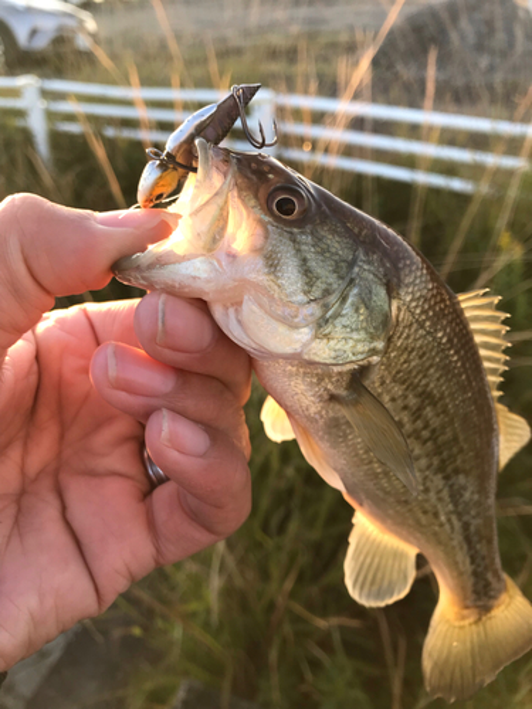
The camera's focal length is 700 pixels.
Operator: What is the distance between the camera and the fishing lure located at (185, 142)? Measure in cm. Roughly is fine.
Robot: 19
